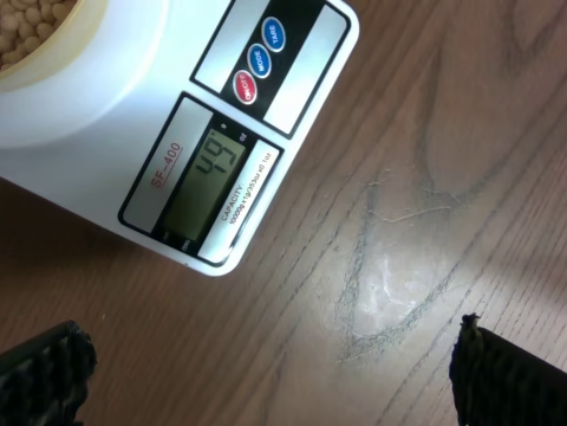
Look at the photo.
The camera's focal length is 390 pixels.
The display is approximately 1.9 cm in width.
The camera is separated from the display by 18.5 cm.
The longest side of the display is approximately 5.2 cm.
